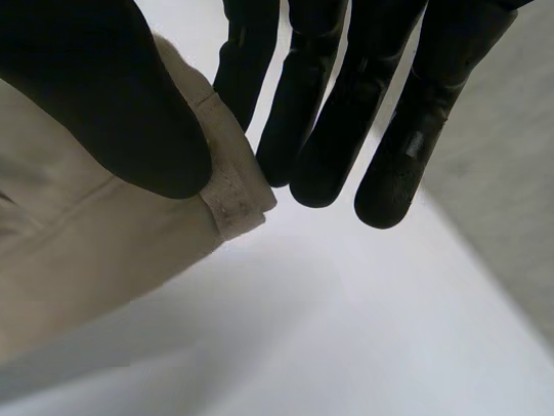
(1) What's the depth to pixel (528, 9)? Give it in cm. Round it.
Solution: about 56 cm
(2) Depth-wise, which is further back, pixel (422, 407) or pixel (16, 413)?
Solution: pixel (422, 407)
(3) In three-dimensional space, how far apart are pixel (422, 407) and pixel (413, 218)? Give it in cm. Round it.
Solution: about 29 cm
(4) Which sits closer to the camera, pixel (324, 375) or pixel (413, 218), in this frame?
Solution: pixel (324, 375)
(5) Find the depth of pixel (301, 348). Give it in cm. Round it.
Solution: about 35 cm
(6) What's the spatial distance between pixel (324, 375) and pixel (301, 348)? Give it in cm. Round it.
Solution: about 3 cm
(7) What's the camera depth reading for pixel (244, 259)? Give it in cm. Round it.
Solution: about 37 cm
